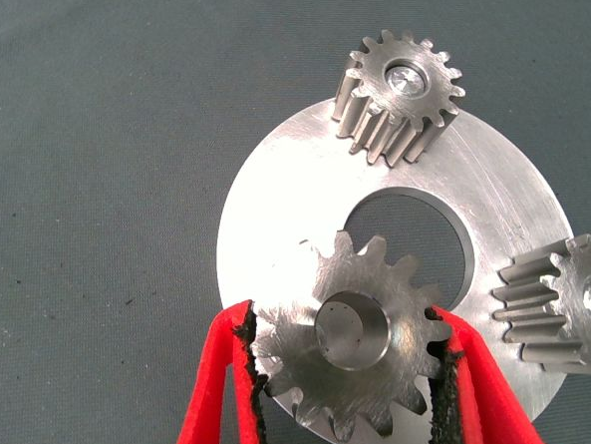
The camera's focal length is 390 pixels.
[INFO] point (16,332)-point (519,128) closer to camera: Point (16,332).
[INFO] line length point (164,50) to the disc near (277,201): 8.2 centimetres.
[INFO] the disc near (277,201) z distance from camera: 14.0 centimetres.
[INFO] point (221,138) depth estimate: 15.2 centimetres.
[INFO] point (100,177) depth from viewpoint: 14.2 centimetres.
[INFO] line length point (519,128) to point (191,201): 14.3 centimetres.
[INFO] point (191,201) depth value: 14.3 centimetres.
